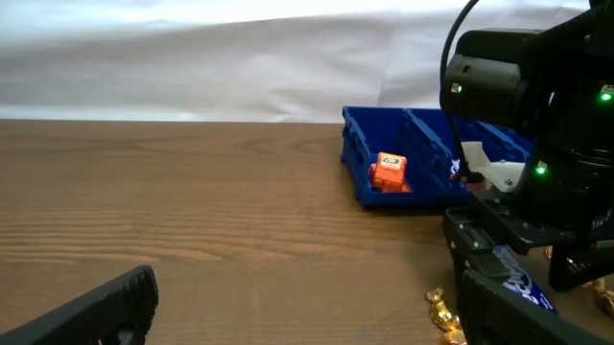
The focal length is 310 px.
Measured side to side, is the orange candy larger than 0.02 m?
yes
